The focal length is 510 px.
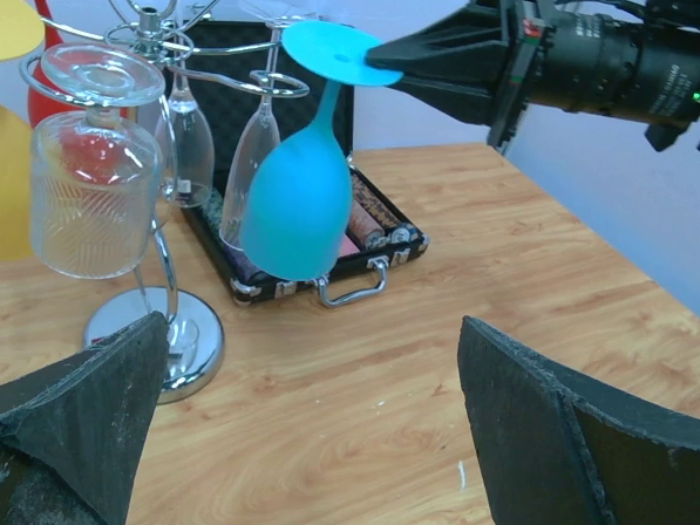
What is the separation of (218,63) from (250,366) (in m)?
0.403

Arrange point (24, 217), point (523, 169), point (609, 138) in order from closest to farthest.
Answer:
point (24, 217), point (609, 138), point (523, 169)

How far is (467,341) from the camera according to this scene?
0.469ft

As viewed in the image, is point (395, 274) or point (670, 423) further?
point (395, 274)

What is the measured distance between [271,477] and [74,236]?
29.6 centimetres

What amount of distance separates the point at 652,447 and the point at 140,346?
0.106 meters

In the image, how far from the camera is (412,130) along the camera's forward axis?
100.5cm

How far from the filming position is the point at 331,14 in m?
0.767

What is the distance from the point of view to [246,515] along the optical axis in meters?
0.427

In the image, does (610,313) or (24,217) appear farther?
(610,313)

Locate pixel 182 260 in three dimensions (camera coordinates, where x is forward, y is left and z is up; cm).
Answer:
(63.4, 21.5, 0.2)

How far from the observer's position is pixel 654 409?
0.089 metres

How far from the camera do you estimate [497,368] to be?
120 mm

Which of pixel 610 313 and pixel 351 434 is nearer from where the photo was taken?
pixel 351 434

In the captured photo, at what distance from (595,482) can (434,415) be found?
496 millimetres

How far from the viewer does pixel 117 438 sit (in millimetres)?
108

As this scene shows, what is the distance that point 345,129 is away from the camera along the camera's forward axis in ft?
2.717

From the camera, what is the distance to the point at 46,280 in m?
0.555

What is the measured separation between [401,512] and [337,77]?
383 mm

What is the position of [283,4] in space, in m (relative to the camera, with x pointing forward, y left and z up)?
(0.721, 0.097, 0.371)

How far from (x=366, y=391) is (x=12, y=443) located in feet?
1.654

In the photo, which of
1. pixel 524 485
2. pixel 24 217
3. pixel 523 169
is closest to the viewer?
pixel 524 485

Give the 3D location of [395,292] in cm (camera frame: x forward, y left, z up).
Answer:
(69.1, -6.0, -4.0)
